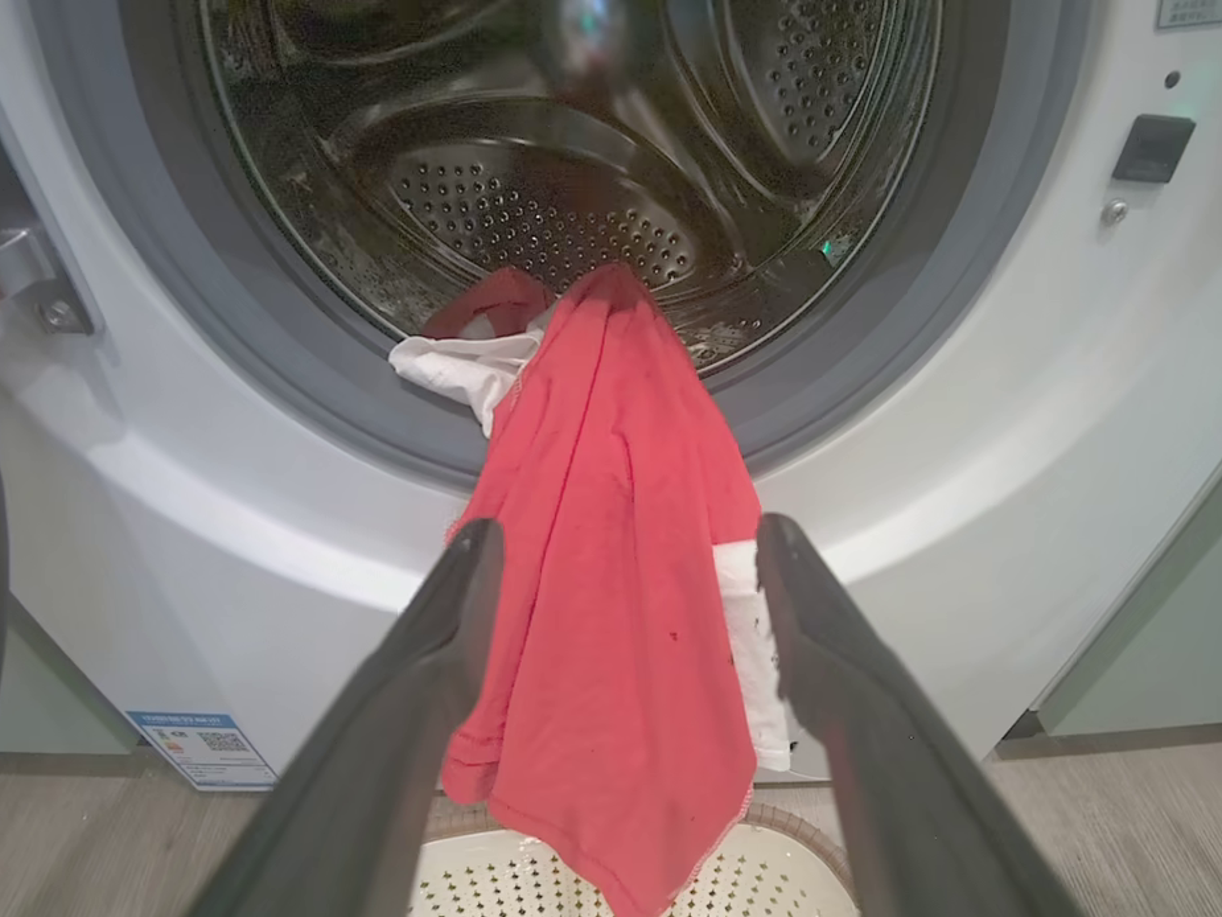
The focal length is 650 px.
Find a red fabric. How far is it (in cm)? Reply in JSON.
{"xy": [601, 755], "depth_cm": 31.3}
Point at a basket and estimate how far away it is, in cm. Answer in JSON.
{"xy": [501, 900], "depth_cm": 40.2}
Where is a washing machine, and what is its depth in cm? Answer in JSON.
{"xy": [1000, 226], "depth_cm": 23.1}
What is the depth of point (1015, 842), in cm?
5.5
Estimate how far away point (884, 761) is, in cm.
6.4
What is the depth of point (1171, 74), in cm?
20.1
